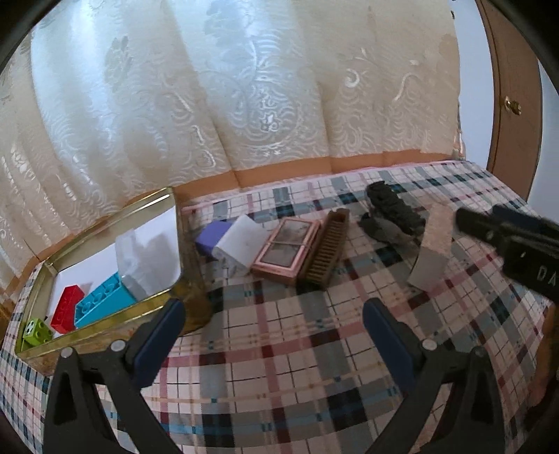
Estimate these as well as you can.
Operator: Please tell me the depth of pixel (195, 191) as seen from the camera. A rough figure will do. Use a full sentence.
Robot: Pixel (195, 191) sits 12 inches from the camera.
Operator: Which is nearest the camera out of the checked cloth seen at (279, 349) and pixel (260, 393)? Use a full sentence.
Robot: Weighing the checked cloth seen at (279, 349) against pixel (260, 393) for camera distance, the nearer is pixel (260, 393).
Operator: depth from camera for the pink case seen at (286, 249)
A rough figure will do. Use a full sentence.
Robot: From the viewpoint of this photo, the pink case seen at (286, 249) is 8 inches away.
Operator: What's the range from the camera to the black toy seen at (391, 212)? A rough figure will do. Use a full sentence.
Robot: The range from the camera to the black toy seen at (391, 212) is 7 inches.
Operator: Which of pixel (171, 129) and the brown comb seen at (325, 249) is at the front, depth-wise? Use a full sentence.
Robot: In the comparison between pixel (171, 129) and the brown comb seen at (325, 249), the closer to the camera is the brown comb seen at (325, 249).
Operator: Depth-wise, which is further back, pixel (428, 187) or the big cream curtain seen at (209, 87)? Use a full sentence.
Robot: Comparing pixel (428, 187) with the big cream curtain seen at (209, 87), the object at greater depth is pixel (428, 187).
